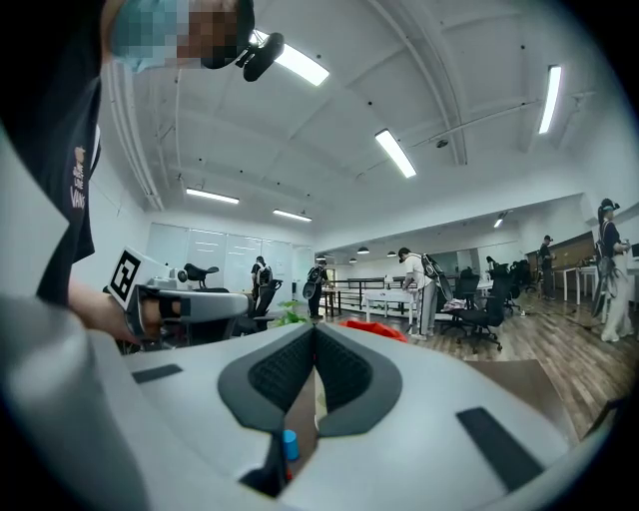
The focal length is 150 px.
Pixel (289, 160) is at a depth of 3.19 meters.
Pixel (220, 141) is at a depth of 2.37 meters.
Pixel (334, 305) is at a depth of 4.96 meters.
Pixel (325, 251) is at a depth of 5.73 meters.
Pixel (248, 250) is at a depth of 4.52 meters.
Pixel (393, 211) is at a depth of 3.73 meters.
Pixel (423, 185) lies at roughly 3.08 meters from the camera.
